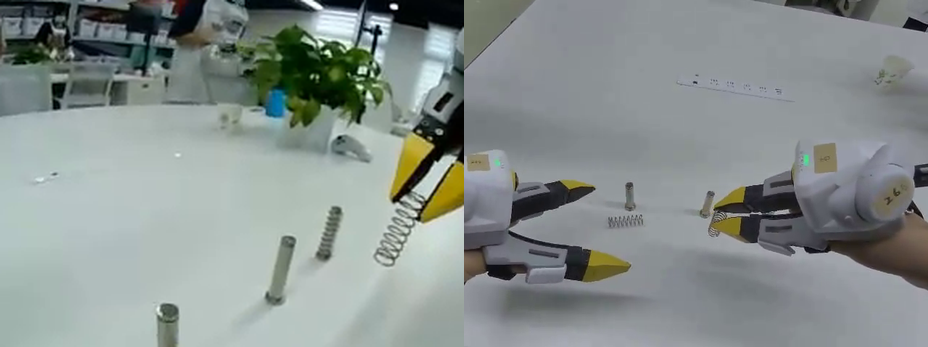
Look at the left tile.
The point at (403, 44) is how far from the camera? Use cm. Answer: The depth is 424 centimetres.
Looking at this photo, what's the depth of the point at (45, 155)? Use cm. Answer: It's roughly 56 centimetres from the lens.
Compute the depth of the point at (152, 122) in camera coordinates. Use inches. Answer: Maybe 37 inches.
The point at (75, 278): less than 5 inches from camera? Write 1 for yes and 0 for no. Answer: 0
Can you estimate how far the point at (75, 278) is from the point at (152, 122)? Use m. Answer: It comes to 0.72 metres.
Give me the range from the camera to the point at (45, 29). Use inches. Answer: Roughly 119 inches from the viewpoint.
